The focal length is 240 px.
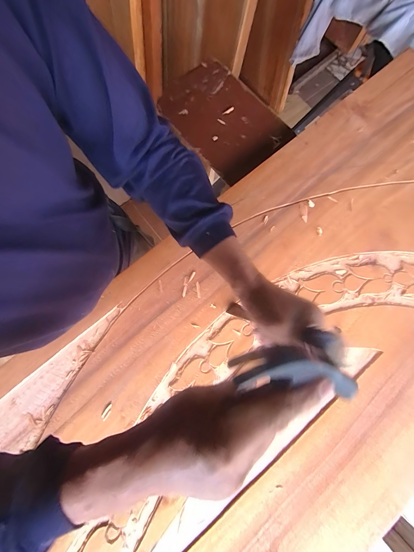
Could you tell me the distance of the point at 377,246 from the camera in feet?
1.524

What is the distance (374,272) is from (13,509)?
1.851 ft

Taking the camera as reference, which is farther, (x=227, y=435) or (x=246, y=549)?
(x=246, y=549)

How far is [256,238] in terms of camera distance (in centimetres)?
46.1

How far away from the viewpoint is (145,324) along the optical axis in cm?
42.5

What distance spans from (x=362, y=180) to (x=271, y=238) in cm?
22.6

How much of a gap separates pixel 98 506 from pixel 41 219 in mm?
259

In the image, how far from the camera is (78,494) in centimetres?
18.5

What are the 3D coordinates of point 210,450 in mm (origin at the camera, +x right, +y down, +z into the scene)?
(3, 129, 180)

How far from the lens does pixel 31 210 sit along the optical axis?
22.7 centimetres

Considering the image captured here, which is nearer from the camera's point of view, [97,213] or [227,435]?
[227,435]

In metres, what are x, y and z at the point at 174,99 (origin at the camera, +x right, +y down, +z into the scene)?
(-0.074, -0.399, 0.548)

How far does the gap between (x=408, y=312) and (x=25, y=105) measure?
0.600 m

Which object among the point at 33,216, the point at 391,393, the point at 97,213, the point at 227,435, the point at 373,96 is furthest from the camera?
the point at 373,96

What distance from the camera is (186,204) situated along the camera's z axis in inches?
12.42

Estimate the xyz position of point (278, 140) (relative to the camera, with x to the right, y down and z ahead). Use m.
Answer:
(0.157, -0.298, 0.532)

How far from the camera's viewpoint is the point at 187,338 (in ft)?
1.388

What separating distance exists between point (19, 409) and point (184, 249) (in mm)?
381

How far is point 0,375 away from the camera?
39.9 centimetres

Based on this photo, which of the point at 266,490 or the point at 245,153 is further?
the point at 245,153

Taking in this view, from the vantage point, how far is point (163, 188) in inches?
12.54

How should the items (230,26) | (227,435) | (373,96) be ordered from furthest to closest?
(230,26) → (373,96) → (227,435)

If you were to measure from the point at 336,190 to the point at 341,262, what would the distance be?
0.476 ft
